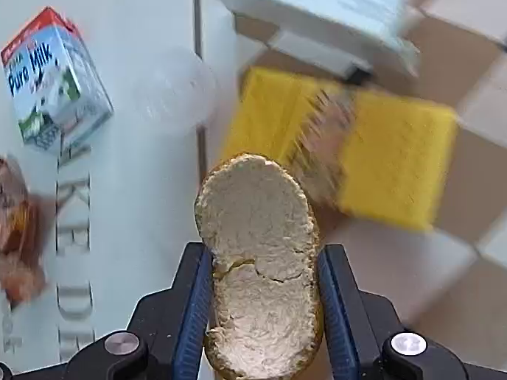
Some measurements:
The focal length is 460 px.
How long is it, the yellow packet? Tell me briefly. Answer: Estimated 9.9 cm.
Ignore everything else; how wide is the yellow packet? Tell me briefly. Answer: Close to 5.3 cm.
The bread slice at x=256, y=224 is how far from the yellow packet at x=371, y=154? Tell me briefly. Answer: 8.1 cm or so.
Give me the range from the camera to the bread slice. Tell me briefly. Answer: Roughly 12.7 cm from the viewpoint.
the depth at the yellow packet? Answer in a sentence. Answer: It's roughly 19.0 cm from the lens.
